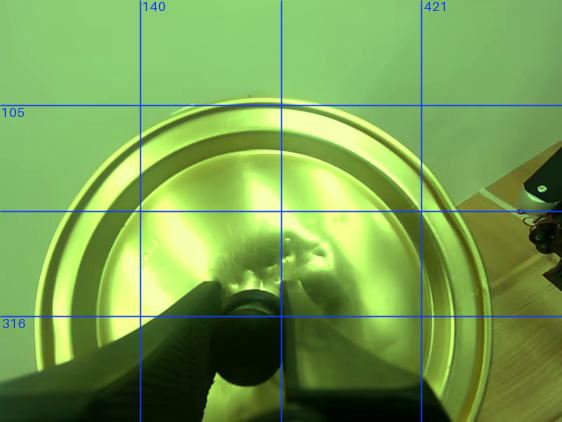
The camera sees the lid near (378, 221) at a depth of 143 mm.
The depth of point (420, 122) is 457 mm.
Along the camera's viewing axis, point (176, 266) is 143 mm out.
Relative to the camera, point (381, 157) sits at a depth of 139 mm.
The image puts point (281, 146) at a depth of 146 mm.
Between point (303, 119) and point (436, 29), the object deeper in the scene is point (436, 29).
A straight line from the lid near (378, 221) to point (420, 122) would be 366 mm long.
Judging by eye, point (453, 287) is 133 mm from the camera.
